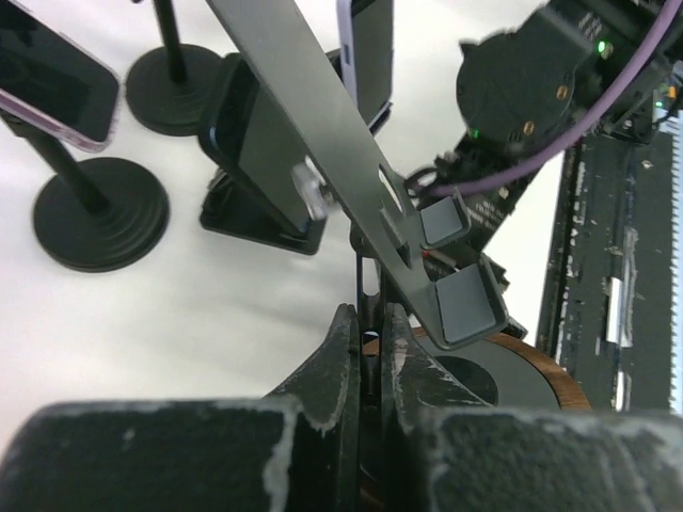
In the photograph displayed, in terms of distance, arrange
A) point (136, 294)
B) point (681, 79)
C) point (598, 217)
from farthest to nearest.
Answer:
point (681, 79), point (598, 217), point (136, 294)

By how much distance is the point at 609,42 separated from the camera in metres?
0.235

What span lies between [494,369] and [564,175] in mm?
416

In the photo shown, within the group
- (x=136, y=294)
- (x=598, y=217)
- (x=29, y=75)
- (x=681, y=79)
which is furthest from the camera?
(x=681, y=79)

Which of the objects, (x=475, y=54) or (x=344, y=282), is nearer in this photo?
(x=475, y=54)

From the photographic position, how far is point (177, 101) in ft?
1.563

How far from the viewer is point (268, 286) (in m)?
0.423

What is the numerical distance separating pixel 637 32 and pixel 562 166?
28.9cm

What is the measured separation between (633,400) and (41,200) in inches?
22.10

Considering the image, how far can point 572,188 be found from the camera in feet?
1.622

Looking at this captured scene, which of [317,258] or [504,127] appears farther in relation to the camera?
[317,258]

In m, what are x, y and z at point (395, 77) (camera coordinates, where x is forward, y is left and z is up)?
(0.532, -0.063, 0.207)

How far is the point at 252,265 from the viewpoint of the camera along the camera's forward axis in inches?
16.95

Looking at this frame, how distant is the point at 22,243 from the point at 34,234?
0.062 feet

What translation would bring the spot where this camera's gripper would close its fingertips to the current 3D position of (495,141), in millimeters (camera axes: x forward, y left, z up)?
(74, -66, 76)

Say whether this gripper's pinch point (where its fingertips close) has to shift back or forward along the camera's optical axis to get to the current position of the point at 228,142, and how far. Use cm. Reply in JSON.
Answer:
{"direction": "forward", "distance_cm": 14.5}

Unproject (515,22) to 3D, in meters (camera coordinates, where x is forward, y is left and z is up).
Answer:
(0.585, -0.229, 0.306)

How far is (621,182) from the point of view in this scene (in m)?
0.497

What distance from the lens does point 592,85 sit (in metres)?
0.236

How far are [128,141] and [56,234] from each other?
0.381ft

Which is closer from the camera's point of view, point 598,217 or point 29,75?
point 29,75

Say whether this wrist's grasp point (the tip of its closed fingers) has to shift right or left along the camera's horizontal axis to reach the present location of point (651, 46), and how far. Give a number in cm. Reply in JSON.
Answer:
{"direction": "right", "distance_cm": 14.7}

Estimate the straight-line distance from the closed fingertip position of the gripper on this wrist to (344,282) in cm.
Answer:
28.1

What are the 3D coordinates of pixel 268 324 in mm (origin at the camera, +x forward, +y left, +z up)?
(410, 63, -60)

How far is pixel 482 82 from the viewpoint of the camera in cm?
22.0

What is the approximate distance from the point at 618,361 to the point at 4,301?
54.4 cm

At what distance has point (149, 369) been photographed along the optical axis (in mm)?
389
